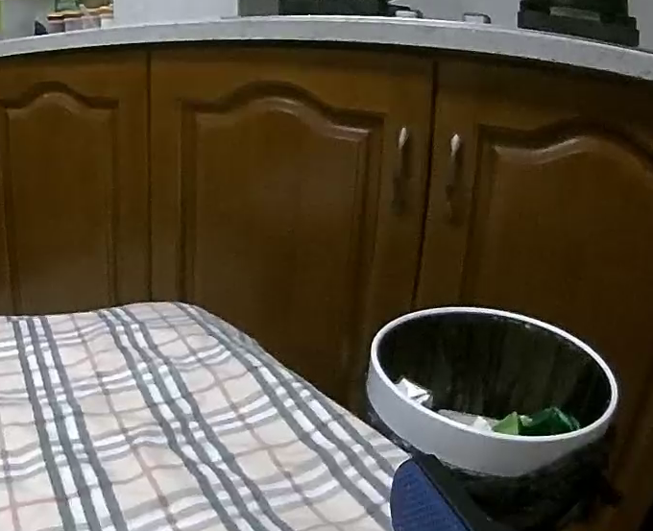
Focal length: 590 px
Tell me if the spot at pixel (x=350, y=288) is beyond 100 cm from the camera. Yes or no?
no
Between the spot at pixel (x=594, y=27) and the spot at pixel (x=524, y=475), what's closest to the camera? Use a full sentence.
Comparing how far the spot at pixel (x=594, y=27) and the spot at pixel (x=524, y=475) are from the camera, the nearer is the spot at pixel (x=524, y=475).
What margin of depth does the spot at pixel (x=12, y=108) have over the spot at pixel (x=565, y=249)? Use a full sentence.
The spot at pixel (x=12, y=108) sits deeper in the scene than the spot at pixel (x=565, y=249), by 27.1 cm.
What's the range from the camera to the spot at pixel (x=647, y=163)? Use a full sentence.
The spot at pixel (x=647, y=163) is at a depth of 66.7 cm.
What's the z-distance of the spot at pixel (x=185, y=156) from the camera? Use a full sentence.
Looking through the camera, the spot at pixel (x=185, y=156) is about 89.9 cm away.
